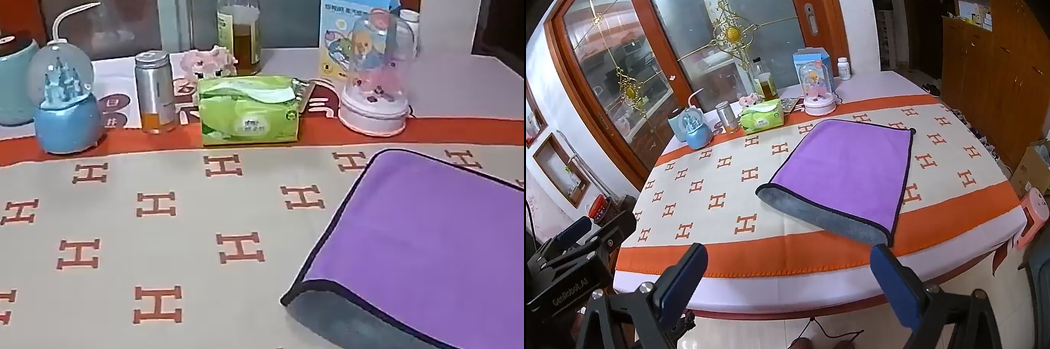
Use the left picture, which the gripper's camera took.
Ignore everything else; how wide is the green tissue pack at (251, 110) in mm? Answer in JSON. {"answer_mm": 139}
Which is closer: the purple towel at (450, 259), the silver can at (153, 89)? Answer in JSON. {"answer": "purple towel"}
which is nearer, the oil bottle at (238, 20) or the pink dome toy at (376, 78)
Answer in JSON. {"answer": "pink dome toy"}
